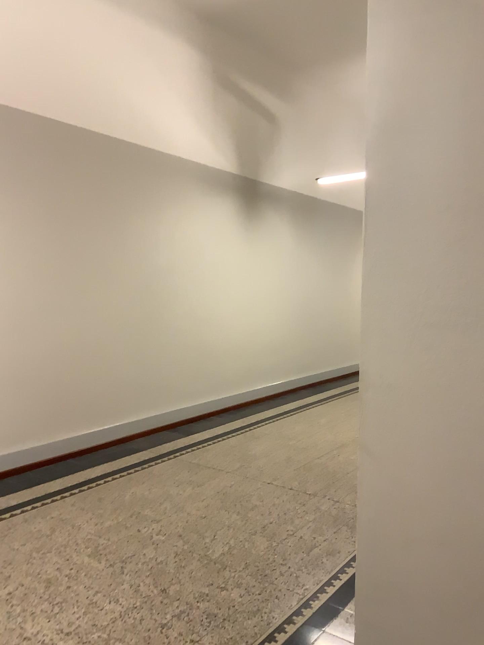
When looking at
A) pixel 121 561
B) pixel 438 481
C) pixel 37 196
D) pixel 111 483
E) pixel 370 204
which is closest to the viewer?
pixel 438 481

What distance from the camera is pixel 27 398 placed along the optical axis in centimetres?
452

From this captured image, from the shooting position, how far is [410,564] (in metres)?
1.48

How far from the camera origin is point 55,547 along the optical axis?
10.3ft

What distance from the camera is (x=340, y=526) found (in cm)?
347

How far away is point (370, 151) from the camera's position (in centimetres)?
153

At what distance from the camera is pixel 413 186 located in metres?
1.44

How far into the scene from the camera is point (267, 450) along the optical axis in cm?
500

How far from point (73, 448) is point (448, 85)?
443 centimetres

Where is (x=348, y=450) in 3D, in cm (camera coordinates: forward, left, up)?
(498, -99, -126)

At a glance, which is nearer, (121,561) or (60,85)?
(121,561)

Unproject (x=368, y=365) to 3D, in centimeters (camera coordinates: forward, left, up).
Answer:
(153, -36, -14)

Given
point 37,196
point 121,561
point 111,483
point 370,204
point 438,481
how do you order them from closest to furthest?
1. point 438,481
2. point 370,204
3. point 121,561
4. point 111,483
5. point 37,196

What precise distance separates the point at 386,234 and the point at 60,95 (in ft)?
13.6

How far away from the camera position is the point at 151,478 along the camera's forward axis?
4.26 m

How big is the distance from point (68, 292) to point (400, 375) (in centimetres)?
394

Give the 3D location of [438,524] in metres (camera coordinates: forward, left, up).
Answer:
(1.43, -0.53, -0.56)

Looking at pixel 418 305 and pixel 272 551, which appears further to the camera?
pixel 272 551

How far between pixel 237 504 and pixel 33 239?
2.71 metres

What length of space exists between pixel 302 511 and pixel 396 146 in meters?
2.86

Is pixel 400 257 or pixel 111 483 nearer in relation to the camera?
pixel 400 257

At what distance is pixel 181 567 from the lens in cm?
294

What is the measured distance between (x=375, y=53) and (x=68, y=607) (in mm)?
2668
